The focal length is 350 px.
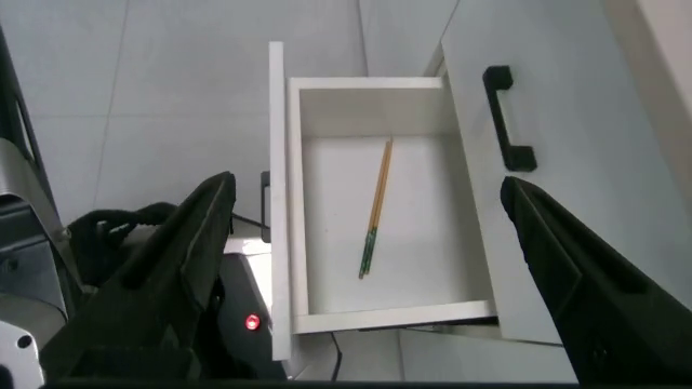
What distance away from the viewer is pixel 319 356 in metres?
0.69

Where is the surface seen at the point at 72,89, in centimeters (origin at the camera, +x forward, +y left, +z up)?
(103.3, 79.9, 31.3)

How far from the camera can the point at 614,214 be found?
0.697 ft

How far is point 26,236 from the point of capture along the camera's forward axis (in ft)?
0.88

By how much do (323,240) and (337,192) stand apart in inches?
3.13

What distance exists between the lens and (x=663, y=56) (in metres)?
0.19

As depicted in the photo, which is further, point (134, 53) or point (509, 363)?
point (134, 53)

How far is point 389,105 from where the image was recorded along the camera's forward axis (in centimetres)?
53.6

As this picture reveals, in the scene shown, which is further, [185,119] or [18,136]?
[185,119]

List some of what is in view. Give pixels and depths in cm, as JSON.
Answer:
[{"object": "drawer", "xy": [279, 216], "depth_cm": 38.6}]

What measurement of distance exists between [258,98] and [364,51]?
1.098 feet

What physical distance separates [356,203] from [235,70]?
717 millimetres

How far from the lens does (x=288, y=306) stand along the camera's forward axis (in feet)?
1.18

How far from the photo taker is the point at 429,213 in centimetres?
57.5

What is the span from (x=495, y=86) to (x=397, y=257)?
308 mm

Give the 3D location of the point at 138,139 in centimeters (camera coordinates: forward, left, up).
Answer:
(98.7, 57.5, 15.5)

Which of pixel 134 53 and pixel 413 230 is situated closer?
pixel 413 230

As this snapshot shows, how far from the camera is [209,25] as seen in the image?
1.11 meters
